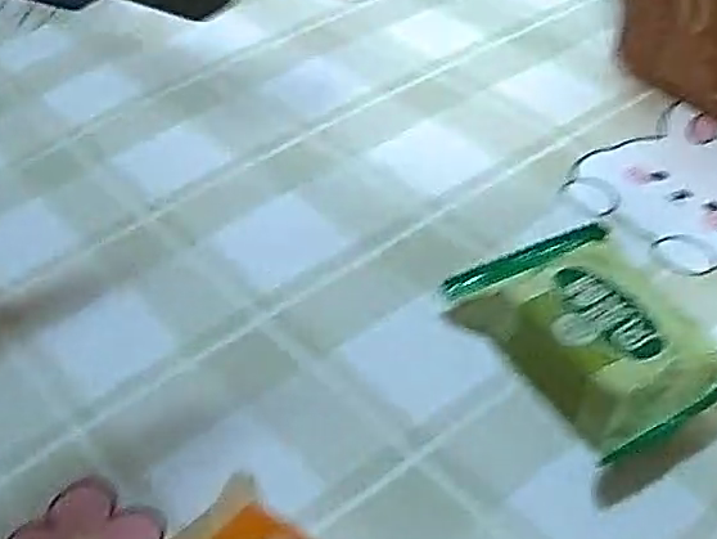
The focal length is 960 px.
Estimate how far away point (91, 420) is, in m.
0.240
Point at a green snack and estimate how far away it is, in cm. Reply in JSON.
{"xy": [571, 313], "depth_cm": 23.4}
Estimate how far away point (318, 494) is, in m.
0.221
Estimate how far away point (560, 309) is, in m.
0.235
